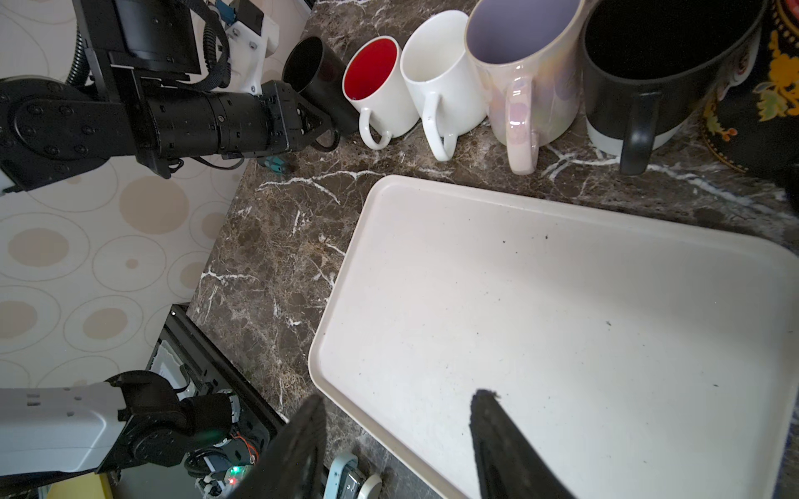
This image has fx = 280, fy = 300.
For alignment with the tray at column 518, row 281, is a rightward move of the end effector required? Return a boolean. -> True
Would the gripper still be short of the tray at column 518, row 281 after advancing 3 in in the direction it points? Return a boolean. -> True
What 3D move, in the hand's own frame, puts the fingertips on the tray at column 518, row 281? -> Right 4.7 in, down 2.4 in and forward 6.5 in
